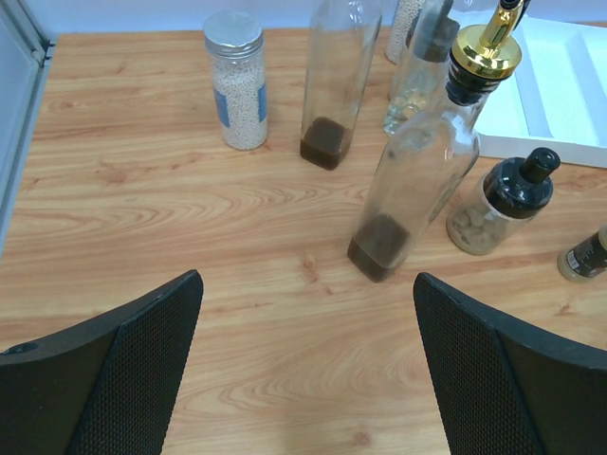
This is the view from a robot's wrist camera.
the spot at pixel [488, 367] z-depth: 0.087 metres
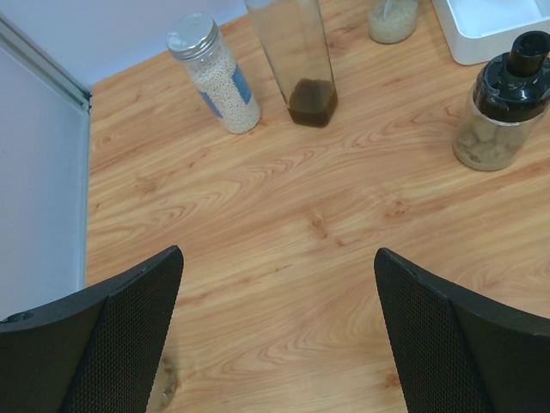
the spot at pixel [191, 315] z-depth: 0.388 metres
